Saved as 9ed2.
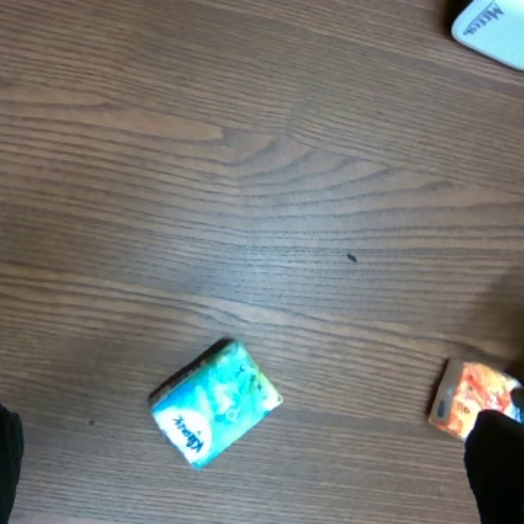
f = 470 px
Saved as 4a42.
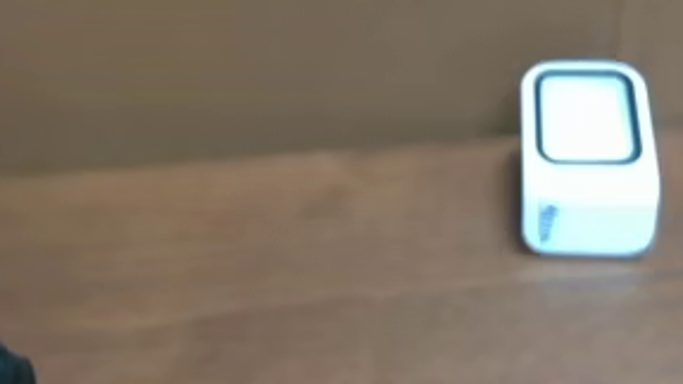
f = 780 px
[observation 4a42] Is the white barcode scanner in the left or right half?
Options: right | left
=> right
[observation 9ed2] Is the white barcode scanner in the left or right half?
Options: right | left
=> right
